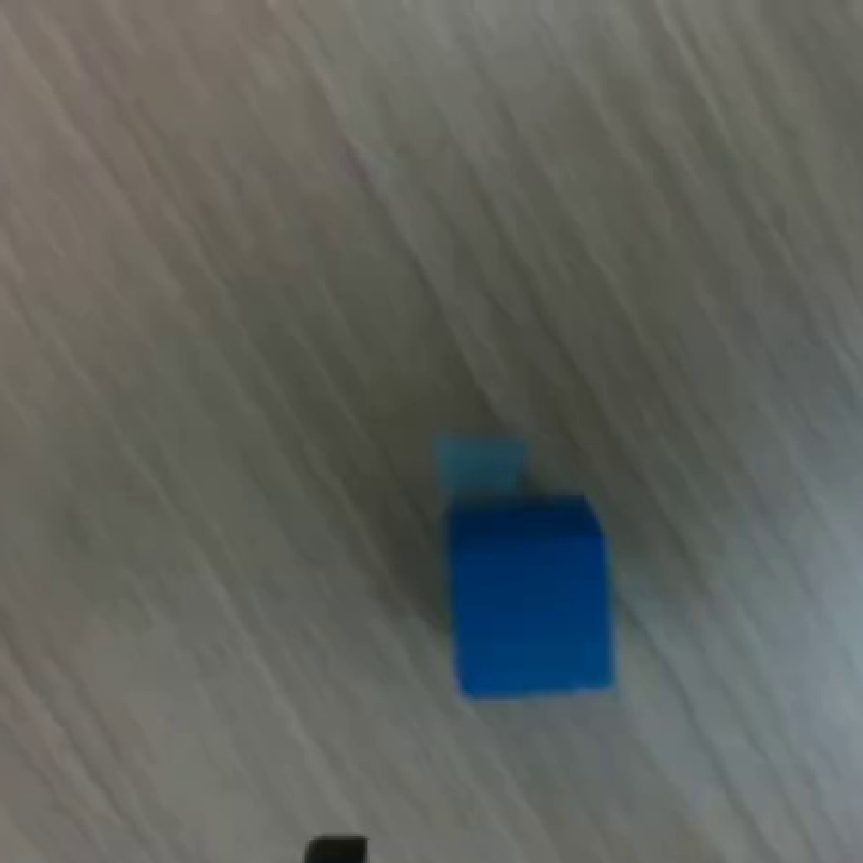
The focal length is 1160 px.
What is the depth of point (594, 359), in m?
0.203
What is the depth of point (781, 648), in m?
0.213
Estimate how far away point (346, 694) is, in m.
0.214
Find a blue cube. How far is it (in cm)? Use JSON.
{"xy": [527, 562], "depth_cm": 18.3}
